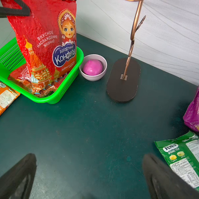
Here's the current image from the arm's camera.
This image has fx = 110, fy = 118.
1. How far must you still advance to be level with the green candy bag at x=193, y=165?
5.4 in
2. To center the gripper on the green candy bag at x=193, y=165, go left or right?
right
